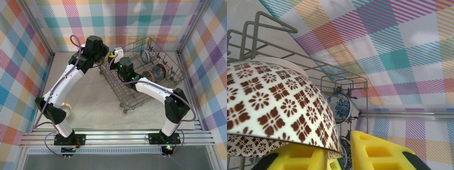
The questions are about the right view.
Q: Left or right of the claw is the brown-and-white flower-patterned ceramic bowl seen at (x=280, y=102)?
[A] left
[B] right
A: [A] left
